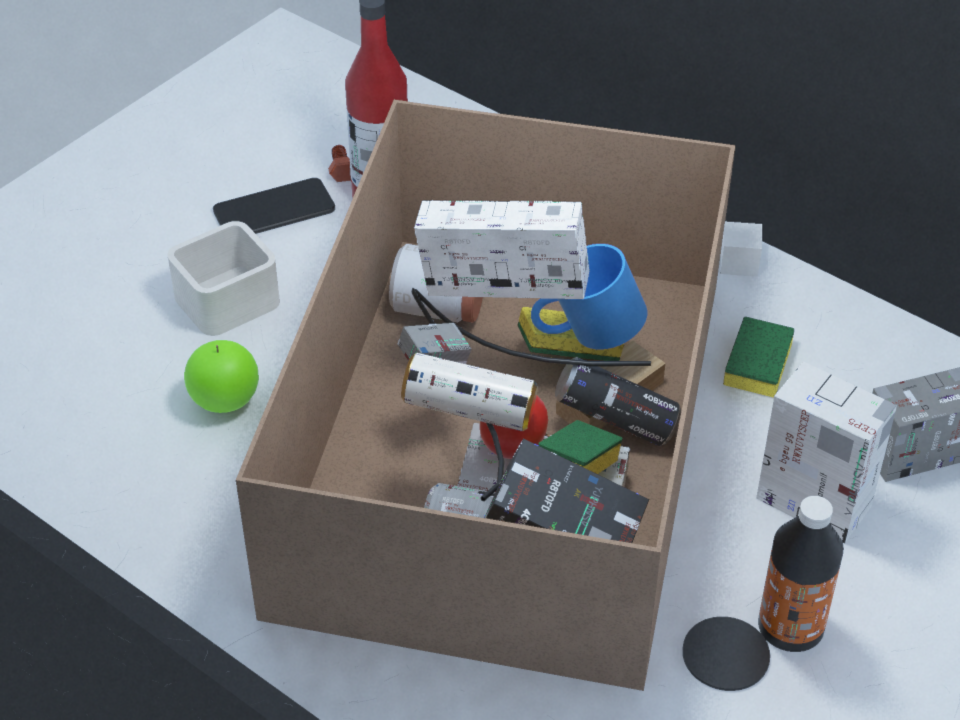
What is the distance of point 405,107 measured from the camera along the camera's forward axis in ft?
6.681

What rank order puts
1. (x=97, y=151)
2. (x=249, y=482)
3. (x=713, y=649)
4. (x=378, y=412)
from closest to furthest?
(x=249, y=482)
(x=713, y=649)
(x=378, y=412)
(x=97, y=151)

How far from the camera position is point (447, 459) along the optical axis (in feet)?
6.340

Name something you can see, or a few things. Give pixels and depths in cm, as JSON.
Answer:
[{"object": "block", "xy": [741, 249], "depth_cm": 212.0}, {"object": "can", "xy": [618, 402], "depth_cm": 190.0}]

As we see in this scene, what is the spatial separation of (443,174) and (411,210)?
0.251 feet

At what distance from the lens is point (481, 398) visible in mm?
1765

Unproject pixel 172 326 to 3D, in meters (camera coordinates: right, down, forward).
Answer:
(-0.368, -0.040, 2.085)

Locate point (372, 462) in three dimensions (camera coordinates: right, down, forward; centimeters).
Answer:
(-11.9, 11.4, 192.9)

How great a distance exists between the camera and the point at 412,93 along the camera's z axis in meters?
2.410

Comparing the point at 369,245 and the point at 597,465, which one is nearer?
the point at 597,465

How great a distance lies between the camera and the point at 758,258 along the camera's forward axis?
2.127 m

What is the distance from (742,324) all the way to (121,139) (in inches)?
34.61

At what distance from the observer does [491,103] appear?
2.684m

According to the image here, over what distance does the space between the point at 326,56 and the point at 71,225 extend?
474mm

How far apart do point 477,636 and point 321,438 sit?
0.324 meters

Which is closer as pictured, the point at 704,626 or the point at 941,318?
the point at 704,626

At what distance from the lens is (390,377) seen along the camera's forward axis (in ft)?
6.632

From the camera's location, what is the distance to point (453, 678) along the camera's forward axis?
1733 millimetres
